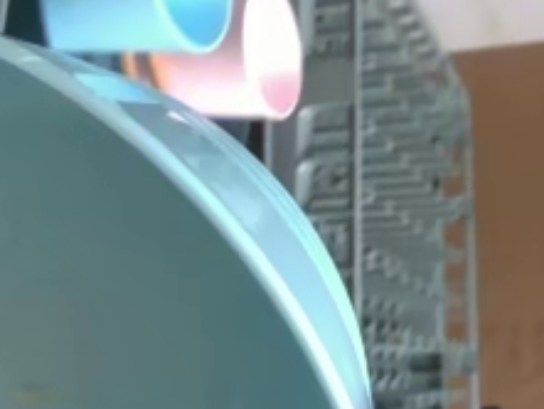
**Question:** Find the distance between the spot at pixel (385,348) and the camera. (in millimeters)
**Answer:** approx. 843 mm

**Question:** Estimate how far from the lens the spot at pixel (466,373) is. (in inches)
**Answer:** approx. 38 in

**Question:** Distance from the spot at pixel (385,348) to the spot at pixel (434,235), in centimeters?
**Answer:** approx. 17 cm

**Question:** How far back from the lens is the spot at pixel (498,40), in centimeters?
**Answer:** approx. 113 cm

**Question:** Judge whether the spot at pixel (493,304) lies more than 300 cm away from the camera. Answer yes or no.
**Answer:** no

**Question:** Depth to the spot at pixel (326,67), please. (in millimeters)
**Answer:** approx. 577 mm

